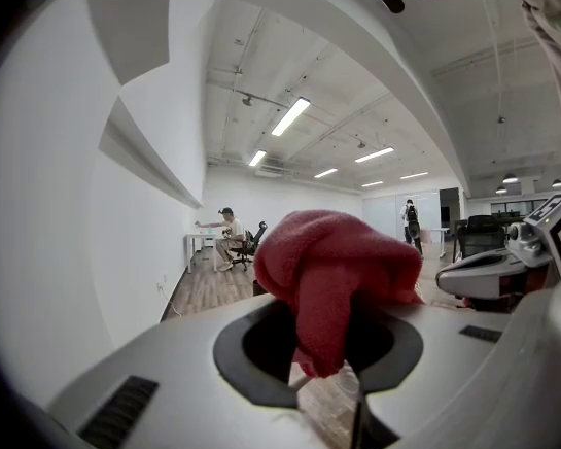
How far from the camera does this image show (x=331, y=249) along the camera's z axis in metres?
0.069

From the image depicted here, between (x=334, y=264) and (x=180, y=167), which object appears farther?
(x=180, y=167)

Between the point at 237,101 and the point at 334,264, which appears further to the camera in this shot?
the point at 237,101

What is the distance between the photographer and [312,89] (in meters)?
2.040

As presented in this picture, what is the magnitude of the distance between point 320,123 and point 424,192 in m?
4.622

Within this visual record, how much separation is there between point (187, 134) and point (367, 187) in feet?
19.494

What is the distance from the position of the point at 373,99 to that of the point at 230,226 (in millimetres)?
3767

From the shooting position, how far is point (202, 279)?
8.371ft

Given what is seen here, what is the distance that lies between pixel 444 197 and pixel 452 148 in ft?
13.599

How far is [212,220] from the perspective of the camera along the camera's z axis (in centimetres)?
479.1

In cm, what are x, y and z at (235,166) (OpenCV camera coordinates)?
(-158.6, -194.1, 509.6)

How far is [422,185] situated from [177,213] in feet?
23.277

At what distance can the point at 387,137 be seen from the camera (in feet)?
10.251

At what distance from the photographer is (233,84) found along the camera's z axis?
1844 millimetres

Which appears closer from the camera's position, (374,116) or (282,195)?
(374,116)

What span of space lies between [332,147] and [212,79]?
3512mm

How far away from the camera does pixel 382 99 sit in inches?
75.07

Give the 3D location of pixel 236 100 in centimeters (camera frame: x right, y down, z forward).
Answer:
(-92.5, -225.2, 239.9)

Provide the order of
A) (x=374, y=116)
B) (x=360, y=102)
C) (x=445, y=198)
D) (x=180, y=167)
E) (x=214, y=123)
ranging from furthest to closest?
1. (x=445, y=198)
2. (x=214, y=123)
3. (x=374, y=116)
4. (x=360, y=102)
5. (x=180, y=167)

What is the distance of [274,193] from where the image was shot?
5.442m

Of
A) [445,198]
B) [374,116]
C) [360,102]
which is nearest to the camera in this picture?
[360,102]

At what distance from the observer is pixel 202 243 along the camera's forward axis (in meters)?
4.764

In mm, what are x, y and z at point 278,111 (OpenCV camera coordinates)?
(-131, -2300, 2752)
